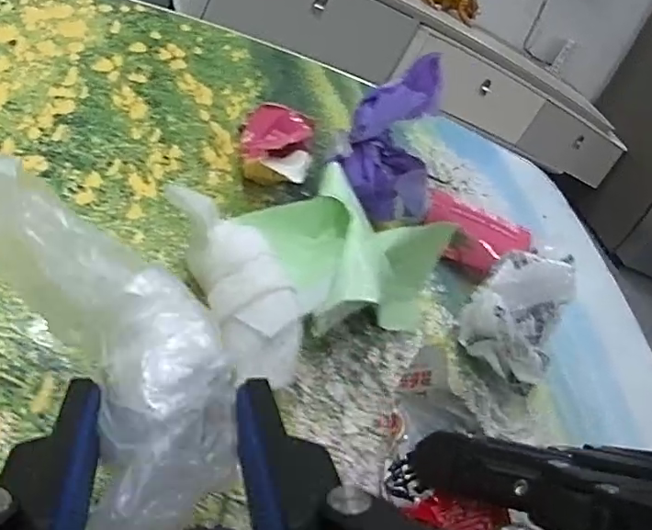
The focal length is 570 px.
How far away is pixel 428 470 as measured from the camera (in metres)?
0.17

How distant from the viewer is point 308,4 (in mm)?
1361

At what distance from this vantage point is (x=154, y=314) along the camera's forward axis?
4.42 inches

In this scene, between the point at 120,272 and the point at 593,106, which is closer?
the point at 120,272

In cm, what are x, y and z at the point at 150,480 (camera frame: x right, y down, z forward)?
(-3.4, 4.5, 10.6)

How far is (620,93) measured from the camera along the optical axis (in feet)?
7.08

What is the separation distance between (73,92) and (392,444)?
230mm

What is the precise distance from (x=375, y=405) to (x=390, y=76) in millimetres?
1516

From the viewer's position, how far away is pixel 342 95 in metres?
0.43

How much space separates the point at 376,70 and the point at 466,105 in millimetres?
358

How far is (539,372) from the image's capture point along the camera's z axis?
0.24 meters

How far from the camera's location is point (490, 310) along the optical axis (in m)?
0.24

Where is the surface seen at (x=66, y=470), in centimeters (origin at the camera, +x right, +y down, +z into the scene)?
(-4.1, 3.4, 8.1)

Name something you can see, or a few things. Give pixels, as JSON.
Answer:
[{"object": "crumpled clear plastic bag", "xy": [124, 318]}]

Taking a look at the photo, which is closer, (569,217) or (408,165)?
(408,165)

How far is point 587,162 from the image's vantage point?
2.09 m

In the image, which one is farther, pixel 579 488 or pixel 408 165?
pixel 408 165

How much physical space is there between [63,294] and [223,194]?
15.8 cm
